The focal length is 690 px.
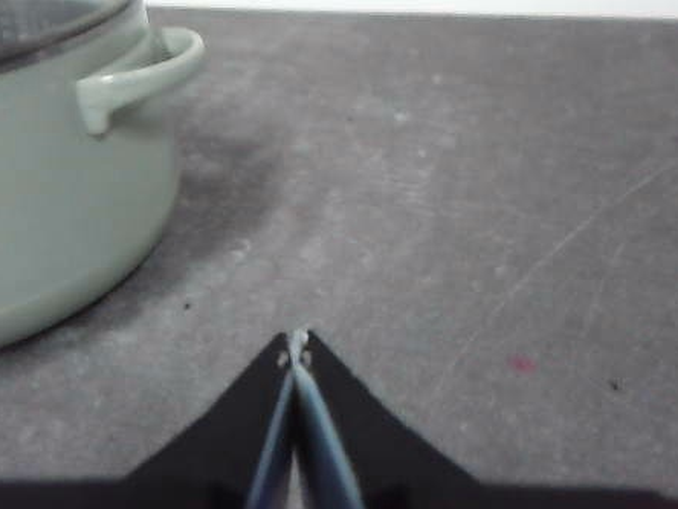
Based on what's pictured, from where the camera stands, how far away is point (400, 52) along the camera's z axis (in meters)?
0.642

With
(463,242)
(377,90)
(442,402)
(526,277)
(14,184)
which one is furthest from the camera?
(377,90)

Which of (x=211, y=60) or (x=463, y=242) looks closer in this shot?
(x=463, y=242)

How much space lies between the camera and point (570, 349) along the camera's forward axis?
1.032 feet

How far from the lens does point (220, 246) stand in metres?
0.385

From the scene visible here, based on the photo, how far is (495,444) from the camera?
27.3 cm

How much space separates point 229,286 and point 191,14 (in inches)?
20.67

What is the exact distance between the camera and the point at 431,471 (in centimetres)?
8.5

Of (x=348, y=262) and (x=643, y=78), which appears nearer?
(x=348, y=262)

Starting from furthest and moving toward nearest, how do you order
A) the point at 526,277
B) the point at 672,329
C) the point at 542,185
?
the point at 542,185, the point at 526,277, the point at 672,329

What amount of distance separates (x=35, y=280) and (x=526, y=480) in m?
0.209

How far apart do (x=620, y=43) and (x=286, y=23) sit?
0.333 metres

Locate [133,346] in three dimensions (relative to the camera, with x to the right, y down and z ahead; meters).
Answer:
(-0.096, 0.043, 0.320)

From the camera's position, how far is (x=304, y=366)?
114mm

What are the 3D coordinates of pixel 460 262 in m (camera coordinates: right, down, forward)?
(0.064, 0.004, 0.370)

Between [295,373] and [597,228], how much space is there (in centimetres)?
32.0

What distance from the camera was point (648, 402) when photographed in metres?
0.289

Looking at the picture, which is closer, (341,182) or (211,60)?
(341,182)

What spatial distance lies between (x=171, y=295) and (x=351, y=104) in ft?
0.854

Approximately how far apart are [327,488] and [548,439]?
0.660 ft

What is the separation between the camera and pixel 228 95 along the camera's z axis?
569mm

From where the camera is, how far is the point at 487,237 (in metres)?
0.388

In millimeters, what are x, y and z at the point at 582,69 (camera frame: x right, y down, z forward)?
(206, -157, 593)
